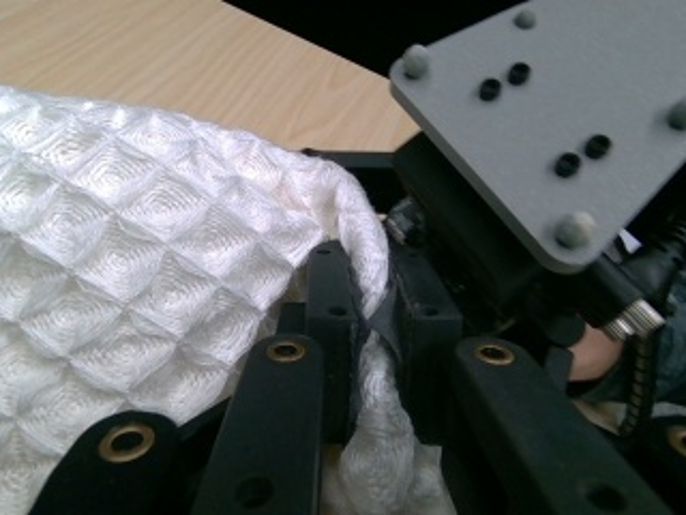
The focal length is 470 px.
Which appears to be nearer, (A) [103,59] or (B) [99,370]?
(B) [99,370]

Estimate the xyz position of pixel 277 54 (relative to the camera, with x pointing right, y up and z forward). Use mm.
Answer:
(-58, 177, 405)

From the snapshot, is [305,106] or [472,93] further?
[305,106]

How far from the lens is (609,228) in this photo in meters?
0.081

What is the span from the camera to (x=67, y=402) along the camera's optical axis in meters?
0.103

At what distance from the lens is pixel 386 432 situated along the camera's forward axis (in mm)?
80

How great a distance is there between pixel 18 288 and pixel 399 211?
10.3 cm

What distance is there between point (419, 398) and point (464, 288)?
57mm

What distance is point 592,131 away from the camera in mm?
87

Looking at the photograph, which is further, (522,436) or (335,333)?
(335,333)

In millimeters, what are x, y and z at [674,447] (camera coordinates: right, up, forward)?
(39, -22, 56)

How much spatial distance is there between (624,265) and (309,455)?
0.077 meters

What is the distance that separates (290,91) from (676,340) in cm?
30.8

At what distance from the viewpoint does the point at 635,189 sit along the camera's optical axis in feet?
0.271

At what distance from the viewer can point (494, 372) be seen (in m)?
0.068

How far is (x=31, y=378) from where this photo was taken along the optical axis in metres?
0.106

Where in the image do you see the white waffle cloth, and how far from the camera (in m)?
[63,280], 0.108 m

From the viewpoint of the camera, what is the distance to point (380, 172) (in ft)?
0.503
